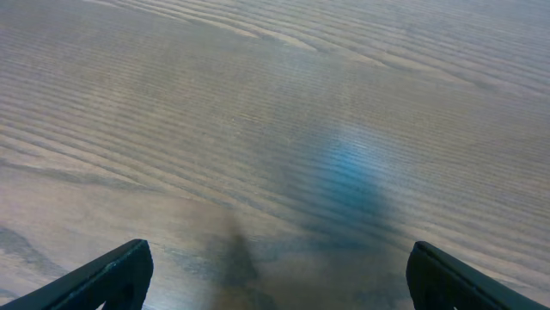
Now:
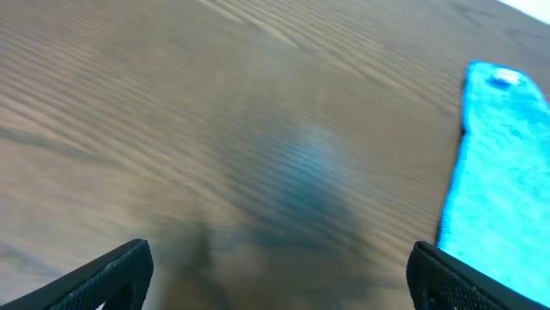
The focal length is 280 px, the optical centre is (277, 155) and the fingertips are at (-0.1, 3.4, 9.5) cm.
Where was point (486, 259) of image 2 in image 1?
out of view
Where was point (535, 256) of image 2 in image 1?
out of view
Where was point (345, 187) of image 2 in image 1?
[384, 182]
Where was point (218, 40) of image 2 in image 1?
[237, 59]
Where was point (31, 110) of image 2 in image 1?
[83, 153]
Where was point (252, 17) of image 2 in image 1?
[266, 30]
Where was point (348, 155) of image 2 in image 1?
[382, 149]
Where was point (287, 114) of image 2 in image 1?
[312, 117]
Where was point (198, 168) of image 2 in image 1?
[234, 183]
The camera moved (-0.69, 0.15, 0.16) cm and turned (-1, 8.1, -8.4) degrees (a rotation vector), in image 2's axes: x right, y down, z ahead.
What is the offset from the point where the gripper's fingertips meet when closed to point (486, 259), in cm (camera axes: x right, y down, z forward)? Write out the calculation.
Match in image 1: out of view, so can't triangulate
Depth ≈ 21.9 cm
Right of the camera ≈ 16.6 cm
Down from the camera ≈ 8.2 cm
From the fingertips = (right, down, depth) − fingertips = (16.6, 8.2, 21.9) − (-0.1, 3.4, 9.5) = (16.7, 4.8, 12.4) cm
Between the fingers? no
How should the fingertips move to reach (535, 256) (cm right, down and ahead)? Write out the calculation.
Match in image 1: out of view, so can't triangulate
Depth ≈ 23.5 cm
Right of the camera ≈ 22.0 cm
Down from the camera ≈ 8.5 cm
From the fingertips = (right, down, depth) − fingertips = (22.0, 8.5, 23.5) − (-0.1, 3.4, 9.5) = (22.1, 5.1, 14.0) cm
Between the fingers? no
